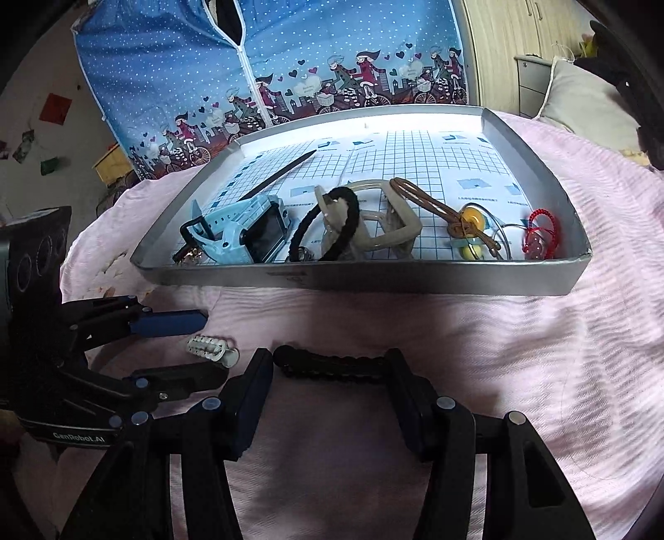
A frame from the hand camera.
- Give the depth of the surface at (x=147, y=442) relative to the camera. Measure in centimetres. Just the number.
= 5.1
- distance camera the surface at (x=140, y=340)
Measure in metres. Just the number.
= 0.162
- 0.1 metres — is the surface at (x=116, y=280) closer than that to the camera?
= No
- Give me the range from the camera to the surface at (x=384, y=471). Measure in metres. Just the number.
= 0.077
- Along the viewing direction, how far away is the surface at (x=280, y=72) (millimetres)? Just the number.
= 615
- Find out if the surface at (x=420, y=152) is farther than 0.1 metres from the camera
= Yes
